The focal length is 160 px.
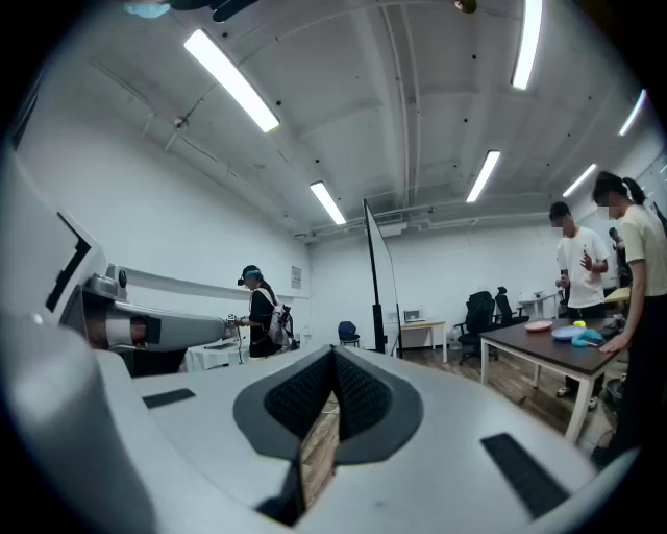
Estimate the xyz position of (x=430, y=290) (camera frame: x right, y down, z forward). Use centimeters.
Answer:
(228.8, 57.3, 343.8)

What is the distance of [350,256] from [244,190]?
300.2cm

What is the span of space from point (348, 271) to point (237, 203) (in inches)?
120.57

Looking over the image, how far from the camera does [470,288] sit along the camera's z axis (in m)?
3.08

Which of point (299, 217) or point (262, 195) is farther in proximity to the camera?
point (299, 217)

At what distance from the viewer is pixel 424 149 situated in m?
2.24

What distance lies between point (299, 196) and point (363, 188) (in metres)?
1.34

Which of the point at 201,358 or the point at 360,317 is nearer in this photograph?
the point at 201,358

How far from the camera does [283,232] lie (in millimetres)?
3670

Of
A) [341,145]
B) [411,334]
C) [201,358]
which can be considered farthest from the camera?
[411,334]

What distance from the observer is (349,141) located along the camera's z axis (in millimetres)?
2065

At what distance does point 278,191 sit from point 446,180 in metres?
3.67

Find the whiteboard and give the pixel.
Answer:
[377, 275]

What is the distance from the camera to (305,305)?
4193mm

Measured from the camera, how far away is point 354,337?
350.1 centimetres

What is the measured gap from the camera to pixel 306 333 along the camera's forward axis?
4.02 m

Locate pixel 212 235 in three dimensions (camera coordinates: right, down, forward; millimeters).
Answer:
(-1851, -472, 1977)

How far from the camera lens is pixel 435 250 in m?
3.58
